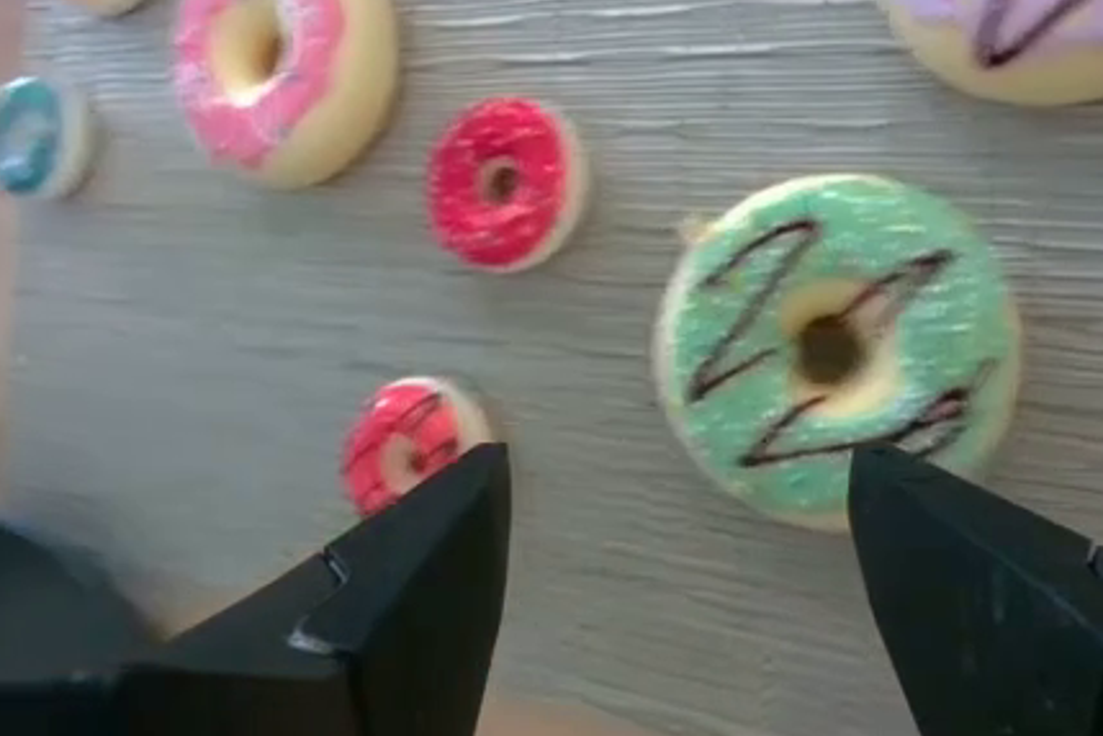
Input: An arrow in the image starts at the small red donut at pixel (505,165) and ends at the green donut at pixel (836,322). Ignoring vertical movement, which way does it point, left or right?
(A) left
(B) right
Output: B
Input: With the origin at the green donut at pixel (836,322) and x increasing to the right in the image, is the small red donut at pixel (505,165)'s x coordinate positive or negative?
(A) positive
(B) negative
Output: B
